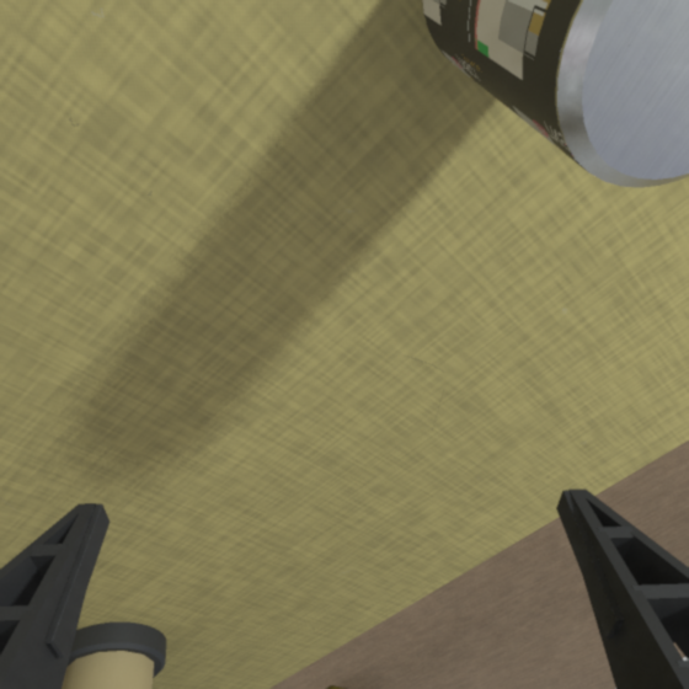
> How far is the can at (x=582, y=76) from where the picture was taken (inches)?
5.0
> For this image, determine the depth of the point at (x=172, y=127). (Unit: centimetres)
23.4
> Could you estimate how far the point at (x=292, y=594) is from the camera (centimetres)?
49.7
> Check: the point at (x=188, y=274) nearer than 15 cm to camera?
no
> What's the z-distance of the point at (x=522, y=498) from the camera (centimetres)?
46.2
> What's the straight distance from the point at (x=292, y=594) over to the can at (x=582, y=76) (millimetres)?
474
